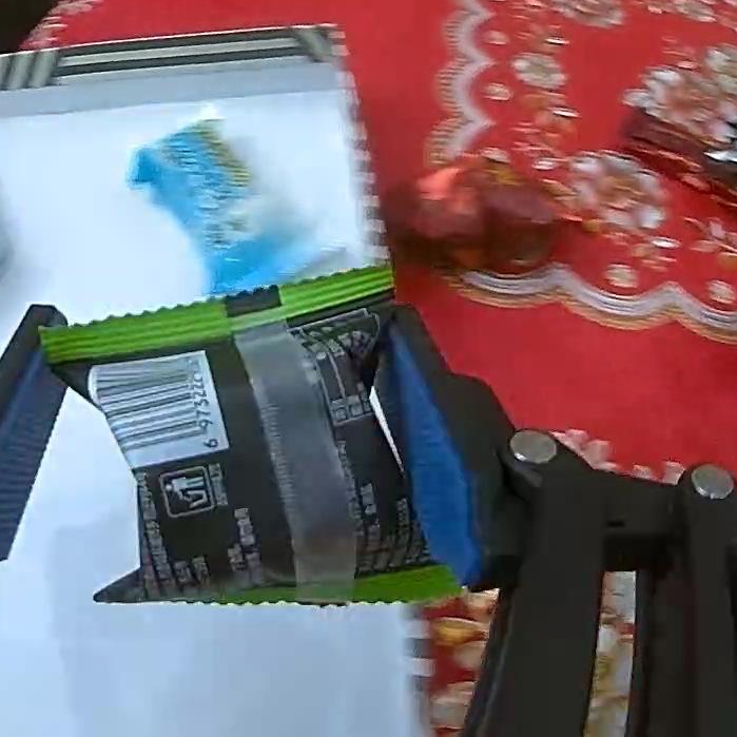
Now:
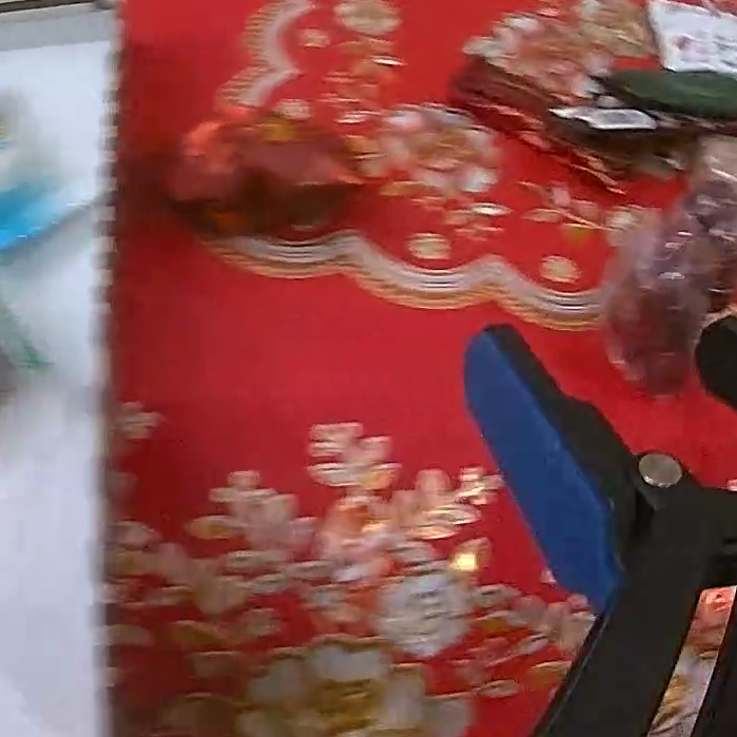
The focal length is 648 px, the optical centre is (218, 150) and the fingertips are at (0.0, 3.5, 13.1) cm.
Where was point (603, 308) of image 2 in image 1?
out of view
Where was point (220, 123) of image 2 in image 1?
[457, 169]
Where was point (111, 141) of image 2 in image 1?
[370, 187]
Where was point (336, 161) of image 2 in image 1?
[552, 202]
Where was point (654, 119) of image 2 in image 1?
out of view
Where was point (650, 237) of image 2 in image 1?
out of view
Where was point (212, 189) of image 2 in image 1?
[461, 228]
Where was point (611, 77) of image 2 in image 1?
out of view
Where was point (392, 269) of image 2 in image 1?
[596, 296]
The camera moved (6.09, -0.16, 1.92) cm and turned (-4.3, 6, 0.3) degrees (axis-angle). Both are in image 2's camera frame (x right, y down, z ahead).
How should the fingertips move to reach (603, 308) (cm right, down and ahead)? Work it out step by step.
Same point in image 1: out of view, so can't triangulate
Depth ≈ 18.9 cm
Right of the camera ≈ 13.2 cm
Down from the camera ≈ 5.4 cm
Offset = (right, down, depth) - fingertips = (13.2, 5.4, 18.9) - (0.0, 3.5, 13.1) = (13.2, 1.9, 5.8) cm
Would the fingertips close on that exact spot? no
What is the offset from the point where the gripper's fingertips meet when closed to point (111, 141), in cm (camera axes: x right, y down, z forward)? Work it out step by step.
Same point in image 1: (370, 187)
Lens distortion: small
With the camera's turn undone = (370, 187) rotated by (4.3, -6, -0.3) degrees = (300, 137)
Shift in x = 300 - 111 = 189 px
Pixels from centre = 300 - 218 = 82 px
Depth = (focal length * move right - pixels from centre * move ahead) / shift = (648 * 6.09 - 82 * 1.92) / 189 = (3946.32 - 157.44) / 189 = 3788.88 / 189 = 20.0 cm
Right of the camera = (x - centre x) * depth / focal length = (111 - 218) * 20.0 / 648 = -3.3 cm
Down from the camera = (y - centre y) * depth / focal length = (141 - 150) * 20.0 / 648 = -0.3 cm
Offset = (right, down, depth) - fingertips = (-3.3, -0.3, 20.0) - (0.0, 3.5, 13.1) = (-3.3, -3.8, 6.9) cm
Would the fingertips close on that exact spot? no
